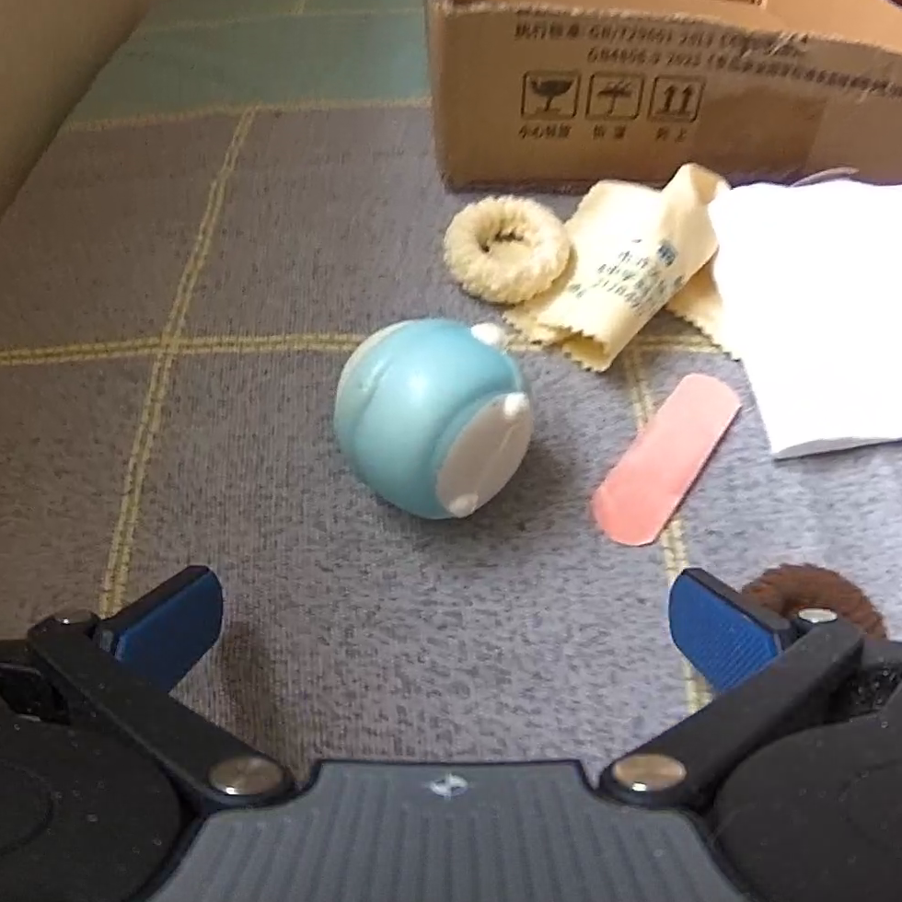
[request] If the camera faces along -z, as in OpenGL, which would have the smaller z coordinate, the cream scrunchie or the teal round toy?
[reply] the cream scrunchie
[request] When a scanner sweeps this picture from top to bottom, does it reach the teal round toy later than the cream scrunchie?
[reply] yes
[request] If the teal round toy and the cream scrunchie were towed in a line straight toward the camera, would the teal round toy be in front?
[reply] yes
